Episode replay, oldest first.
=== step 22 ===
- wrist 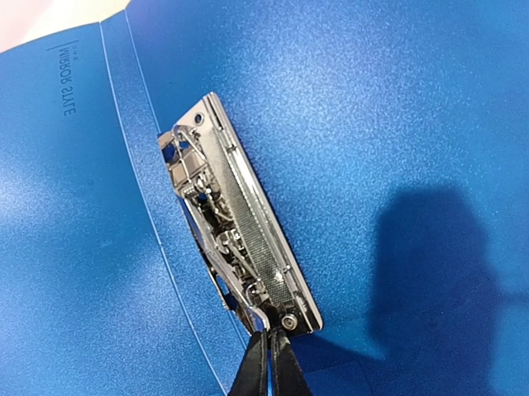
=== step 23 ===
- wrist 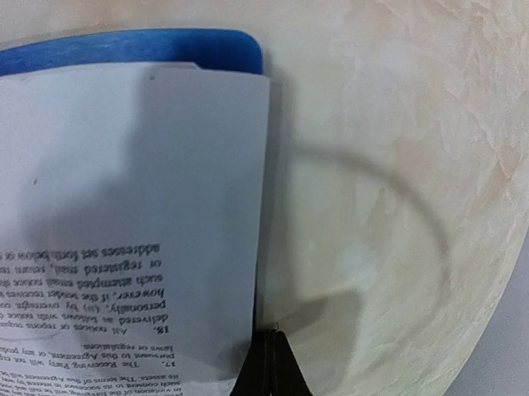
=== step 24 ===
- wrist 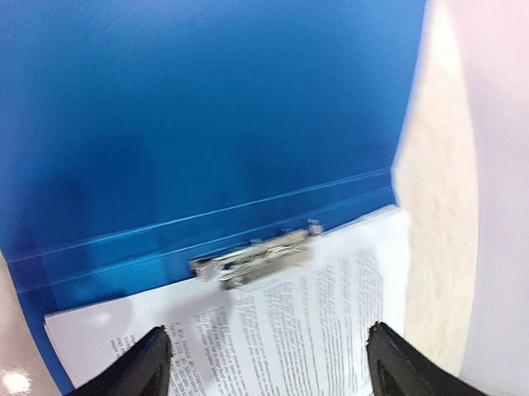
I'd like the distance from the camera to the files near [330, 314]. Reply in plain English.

Depth: 8.6in.

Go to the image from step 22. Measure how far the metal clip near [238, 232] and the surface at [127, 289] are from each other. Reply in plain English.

Just about 2.3in.

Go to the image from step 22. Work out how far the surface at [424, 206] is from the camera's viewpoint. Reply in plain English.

It's about 3.0in away.

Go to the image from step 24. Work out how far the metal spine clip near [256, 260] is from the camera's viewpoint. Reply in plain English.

It's 7.2in away.

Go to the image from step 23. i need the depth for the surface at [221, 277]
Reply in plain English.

I'd say 2.8in.

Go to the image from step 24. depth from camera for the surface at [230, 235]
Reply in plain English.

Around 6.9in.

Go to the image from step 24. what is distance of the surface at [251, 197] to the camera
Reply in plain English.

Its depth is about 7.1in.

